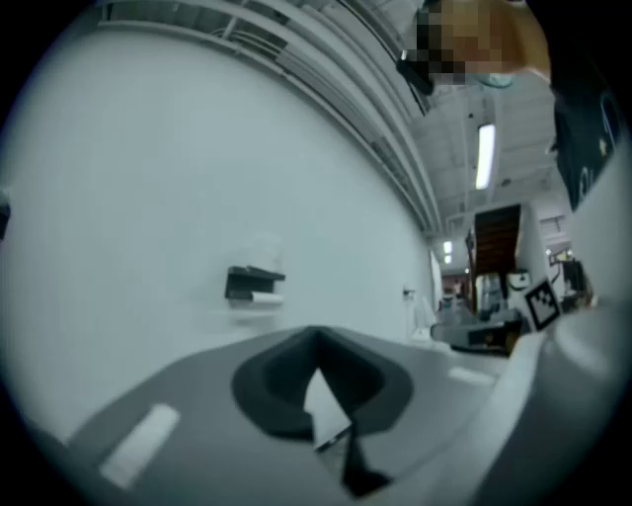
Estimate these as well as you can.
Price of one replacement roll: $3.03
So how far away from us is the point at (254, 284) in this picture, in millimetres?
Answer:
474
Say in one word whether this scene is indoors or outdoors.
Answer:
Indoors
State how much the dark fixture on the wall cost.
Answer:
I can't tell what it cost from the photo.
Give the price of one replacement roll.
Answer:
One replacement roll costs $3.03.
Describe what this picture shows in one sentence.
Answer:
A fisheye view shows a pale wall with a small dark fixture on it, a grey surface with a dark angular shape in front, and a person with a blurred face at the upper right under ceiling lights.
